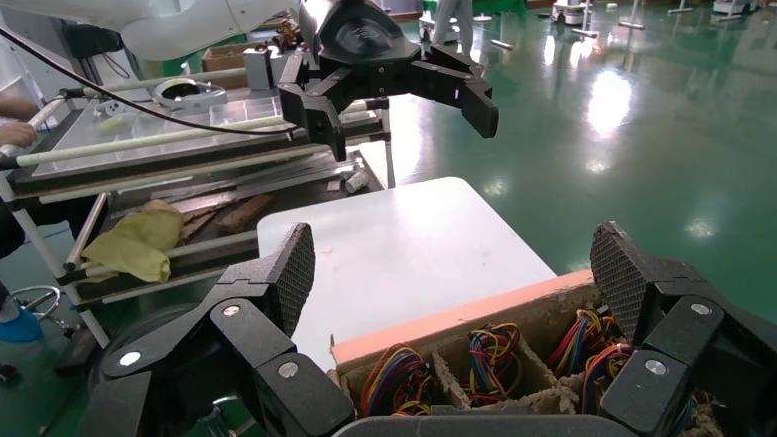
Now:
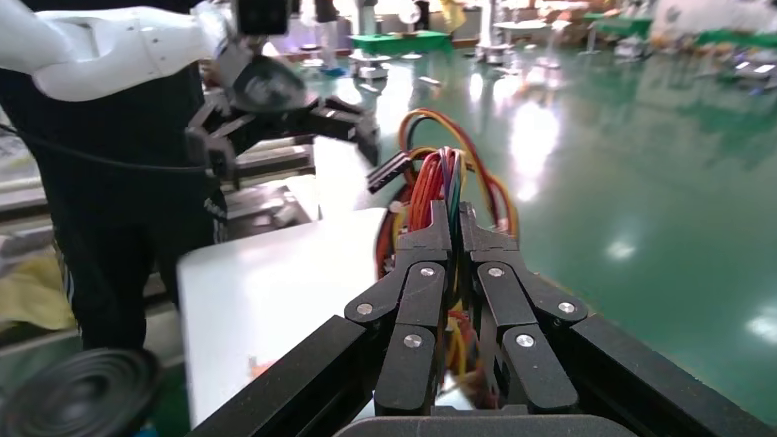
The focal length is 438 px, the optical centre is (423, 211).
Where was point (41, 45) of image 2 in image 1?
[125, 0]
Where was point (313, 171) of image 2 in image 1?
[387, 137]
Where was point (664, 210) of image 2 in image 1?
[763, 188]
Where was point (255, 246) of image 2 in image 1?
[331, 212]
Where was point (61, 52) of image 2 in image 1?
[144, 7]
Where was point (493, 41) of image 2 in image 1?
[571, 0]
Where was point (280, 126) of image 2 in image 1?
[375, 83]
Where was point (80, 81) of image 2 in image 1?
[163, 38]
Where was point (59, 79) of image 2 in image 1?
[143, 36]
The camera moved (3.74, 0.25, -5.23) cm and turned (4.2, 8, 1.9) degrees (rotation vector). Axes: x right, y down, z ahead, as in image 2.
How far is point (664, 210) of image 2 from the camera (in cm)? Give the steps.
Match in image 1: (763, 188)
Lens distortion: small
With the camera's turn undone = (763, 188) rotated by (-4.2, -8, -1.9) degrees = (673, 212)
Parallax in x = 673 - 664 = 9 px, too small to triangulate
Estimated depth ≈ 273.1 cm
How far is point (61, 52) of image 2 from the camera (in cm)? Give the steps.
Match in image 1: (144, 7)
Lens distortion: small
With the camera's turn undone = (144, 7) rotated by (-4.2, -8, -1.9) degrees = (53, 36)
Parallax in y = 36 - 52 = -16 px
Pixels from centre = 36 - 211 = -175 px
Depth = (focal length × move down - pixels from centre × move ahead) / parallax = (438 × 0.25 - (-175) × (-5.23)) / (-16) = (109.5 - 915.25) / (-16) = -805.75 / (-16) = 50.4 cm
